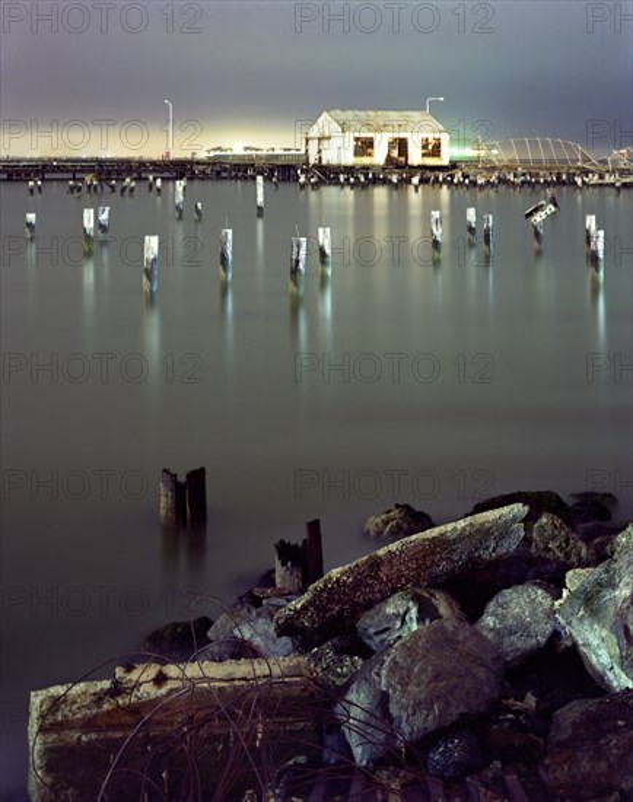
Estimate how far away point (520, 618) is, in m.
4.27
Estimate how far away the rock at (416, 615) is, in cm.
433.6
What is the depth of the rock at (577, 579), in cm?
455.9
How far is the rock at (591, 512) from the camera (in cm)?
691.4
